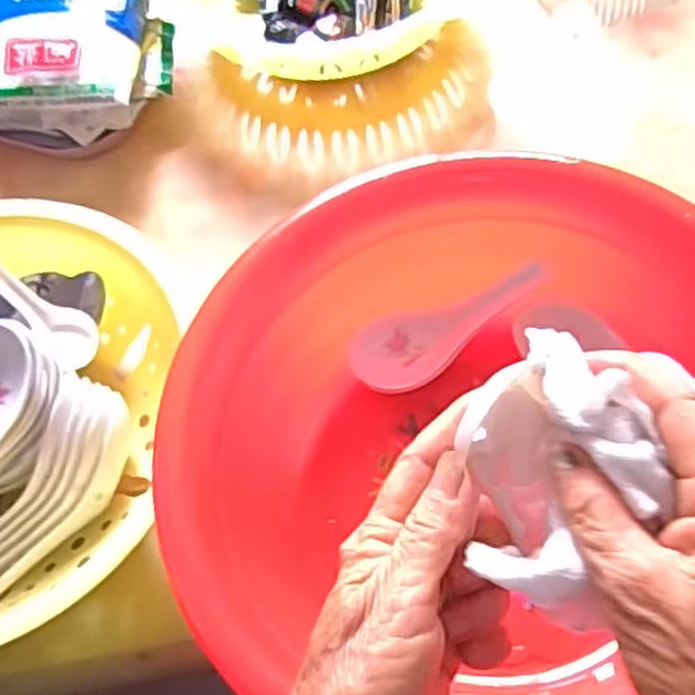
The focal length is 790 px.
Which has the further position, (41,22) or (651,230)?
(41,22)

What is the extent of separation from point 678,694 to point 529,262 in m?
0.26

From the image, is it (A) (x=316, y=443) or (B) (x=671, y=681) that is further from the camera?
(A) (x=316, y=443)

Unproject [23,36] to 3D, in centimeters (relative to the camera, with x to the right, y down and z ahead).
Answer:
(-21.3, -20.6, 56.6)

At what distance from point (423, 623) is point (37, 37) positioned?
0.48 m

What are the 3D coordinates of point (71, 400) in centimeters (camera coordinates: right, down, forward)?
(-14.2, 2.9, 42.8)

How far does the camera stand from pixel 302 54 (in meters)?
0.55

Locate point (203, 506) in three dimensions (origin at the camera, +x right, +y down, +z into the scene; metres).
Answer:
(-0.064, 0.072, 0.365)

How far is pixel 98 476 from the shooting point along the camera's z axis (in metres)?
0.43

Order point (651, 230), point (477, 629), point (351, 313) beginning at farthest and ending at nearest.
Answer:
point (351, 313)
point (651, 230)
point (477, 629)

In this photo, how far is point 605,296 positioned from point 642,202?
0.176 feet

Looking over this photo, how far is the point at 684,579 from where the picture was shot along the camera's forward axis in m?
0.23

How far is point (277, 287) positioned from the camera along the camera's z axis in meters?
0.42

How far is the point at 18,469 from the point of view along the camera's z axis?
426 millimetres

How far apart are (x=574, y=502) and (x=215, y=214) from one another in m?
0.36

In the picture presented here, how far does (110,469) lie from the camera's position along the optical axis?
1.427ft

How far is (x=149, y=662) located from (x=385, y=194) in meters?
0.27

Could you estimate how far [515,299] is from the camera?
1.464ft

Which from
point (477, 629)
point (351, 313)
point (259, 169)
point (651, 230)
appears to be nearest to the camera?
point (477, 629)

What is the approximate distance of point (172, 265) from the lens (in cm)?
52.1

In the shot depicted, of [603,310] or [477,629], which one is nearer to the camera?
[477,629]

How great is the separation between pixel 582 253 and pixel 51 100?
362mm

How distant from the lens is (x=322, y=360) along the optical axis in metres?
0.45
